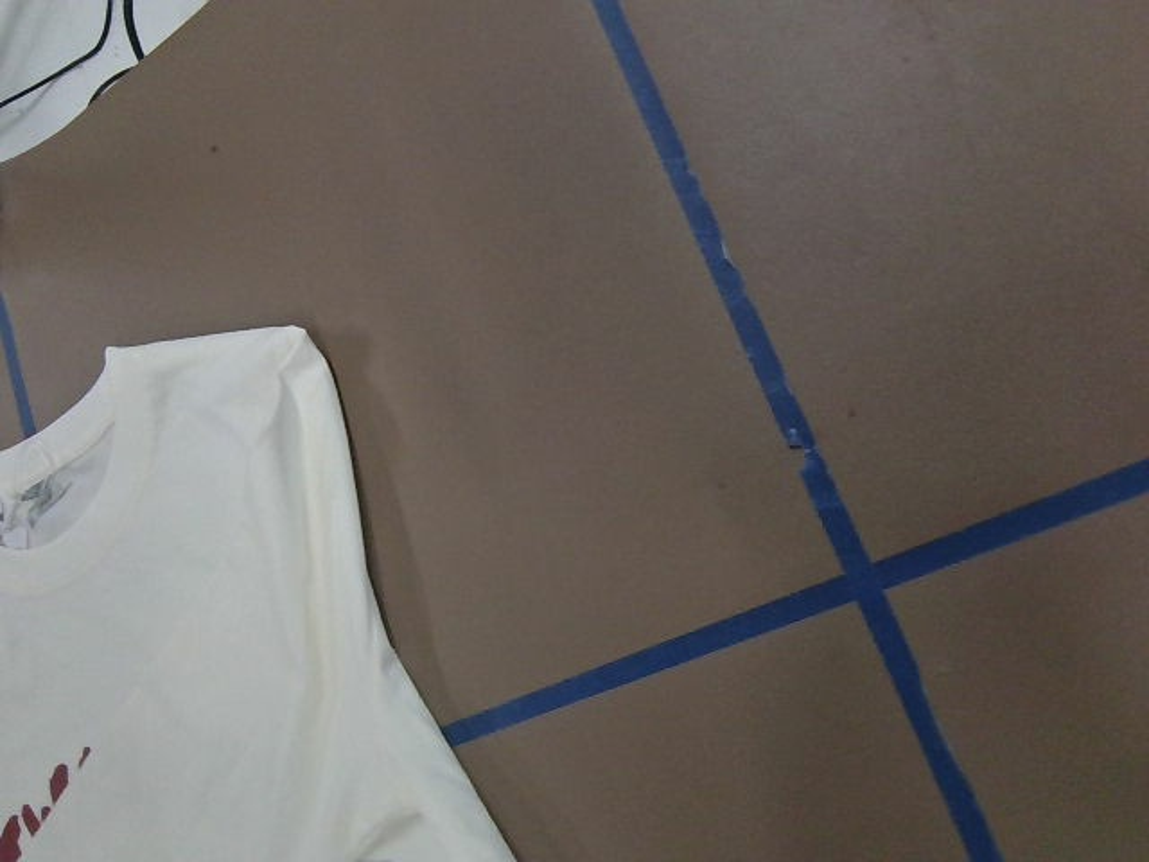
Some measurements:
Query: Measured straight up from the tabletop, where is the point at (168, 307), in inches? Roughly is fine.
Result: 0
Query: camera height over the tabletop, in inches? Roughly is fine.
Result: 13
